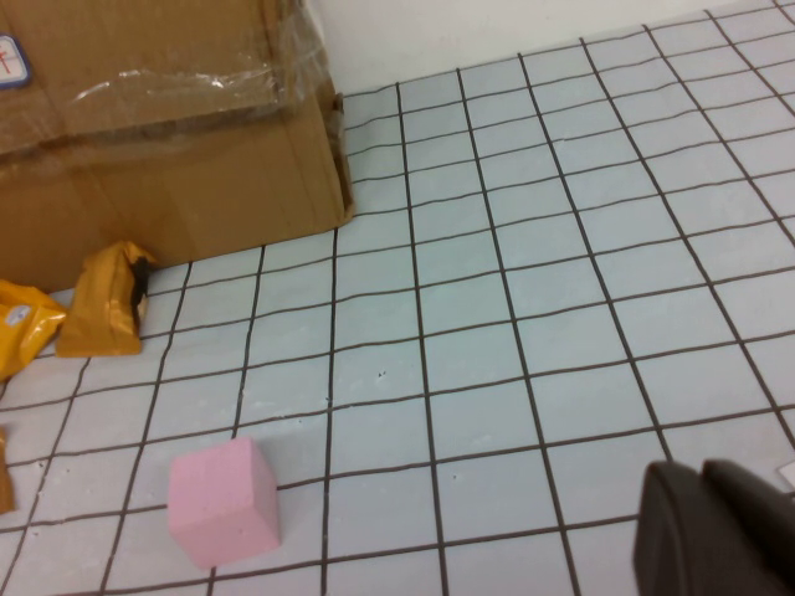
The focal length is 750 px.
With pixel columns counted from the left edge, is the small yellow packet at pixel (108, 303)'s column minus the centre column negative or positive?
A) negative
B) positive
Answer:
A)
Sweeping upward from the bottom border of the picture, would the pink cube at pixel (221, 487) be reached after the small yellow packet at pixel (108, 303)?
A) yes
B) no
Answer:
B)
